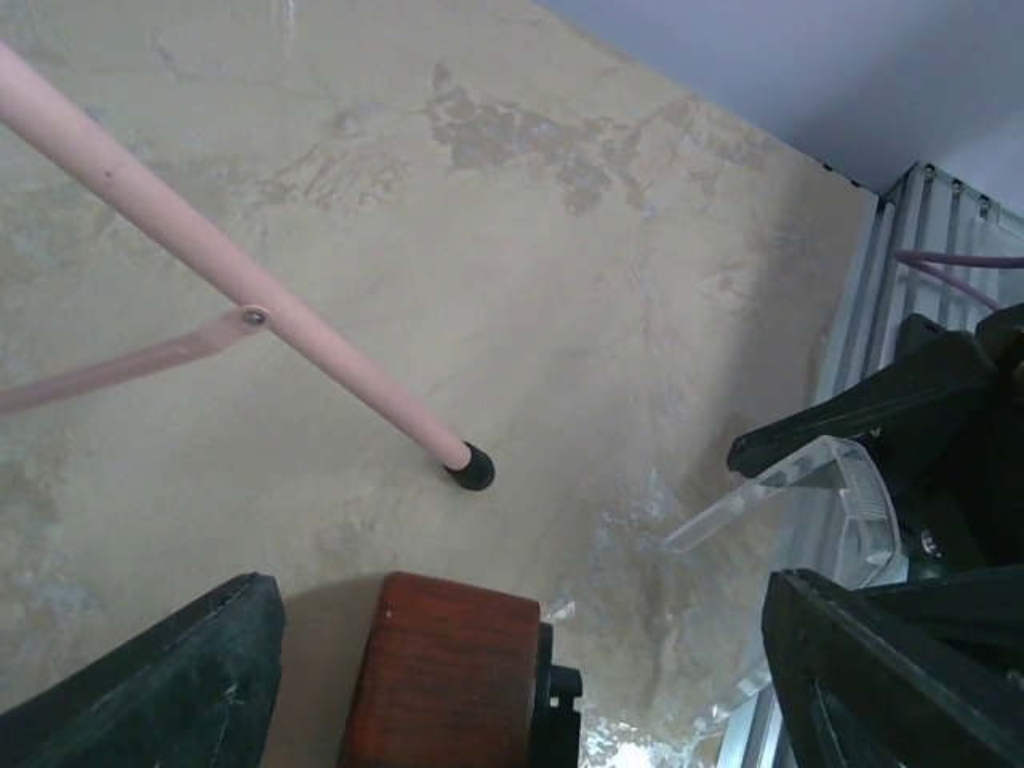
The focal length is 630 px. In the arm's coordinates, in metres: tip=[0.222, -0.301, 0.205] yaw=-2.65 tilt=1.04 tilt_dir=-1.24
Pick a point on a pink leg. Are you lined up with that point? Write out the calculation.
Pink leg: at (37, 112)
Spot straight below the gripper: (522, 607)
Gap right in the picture: about -0.103 m
Gap up in the picture: about 0.096 m
Picture right, in the arm's axes = (cos(yaw), sin(yaw)) = (cos(-2.65), sin(-2.65)) = (-0.882, -0.472)
Picture up, in the arm's axes = (-sin(yaw), cos(yaw)) = (0.472, -0.882)
Move = gap right * picture right + gap up * picture up = -0.103 * (-0.882, -0.472) + 0.096 * (0.472, -0.882) = (0.136, -0.036) m
New position = tip + move = (0.222, -0.301) + (0.136, -0.036) = (0.358, -0.337) m
Distance to move = sqrt(0.136^2 + (-0.036)^2) = 0.141 m
Lined up (within 0.02 m)? 0.141 >= 0.02, so no
